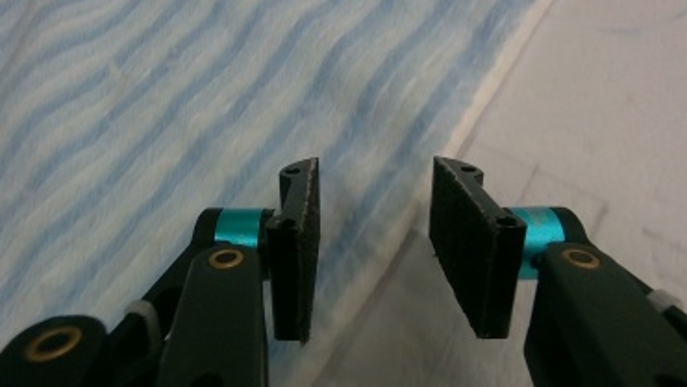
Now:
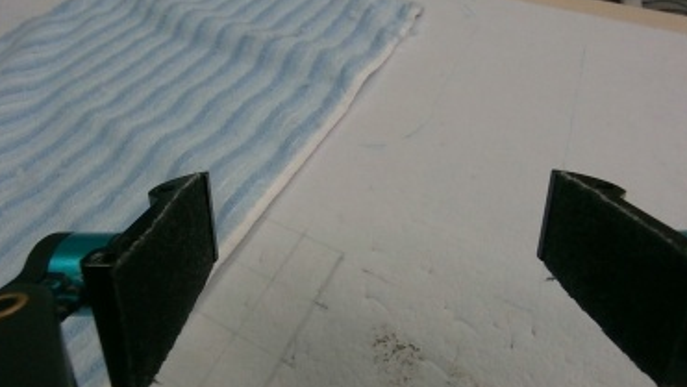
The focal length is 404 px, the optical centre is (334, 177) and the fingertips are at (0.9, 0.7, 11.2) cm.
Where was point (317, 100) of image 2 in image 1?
out of view
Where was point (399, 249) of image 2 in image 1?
out of view
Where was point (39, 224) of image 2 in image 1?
[154, 139]
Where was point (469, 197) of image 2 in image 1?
out of view
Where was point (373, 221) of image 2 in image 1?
[645, 153]
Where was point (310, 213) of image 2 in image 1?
[538, 136]
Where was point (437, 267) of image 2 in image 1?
out of view
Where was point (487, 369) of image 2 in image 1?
out of view
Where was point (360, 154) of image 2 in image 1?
[604, 44]
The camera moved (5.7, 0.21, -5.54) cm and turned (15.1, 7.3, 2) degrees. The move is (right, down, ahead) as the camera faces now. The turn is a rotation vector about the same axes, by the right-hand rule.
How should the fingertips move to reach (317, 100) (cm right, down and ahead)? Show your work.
In image 1: out of view, so can't triangulate
Estimated depth ≈ 23.4 cm
Right of the camera = (x - centre x) · depth / focal length = (317 - 334) · 23.4 / 404 = -1.0 cm
Down from the camera = (y - centre y) · depth / focal length = (100 - 177) · 23.4 / 404 = -4.5 cm
Offset = (right, down, depth) - fingertips = (-1.0, -4.5, 23.4) - (0.9, 0.7, 11.2) = (-1.9, -5.2, 12.2) cm
Between the fingers? no
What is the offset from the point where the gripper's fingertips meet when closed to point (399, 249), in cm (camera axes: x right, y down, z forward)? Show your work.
In image 1: out of view, so can't triangulate
Estimated depth ≈ 16.9 cm
Right of the camera = (x - centre x) · depth / focal length = (399 - 334) · 16.9 / 404 = 2.7 cm
Down from the camera = (y - centre y) · depth / focal length = (249 - 177) · 16.9 / 404 = 3.0 cm
Offset = (right, down, depth) - fingertips = (2.7, 3.0, 16.9) - (0.9, 0.7, 11.2) = (1.8, 2.3, 5.7) cm
Between the fingers? no
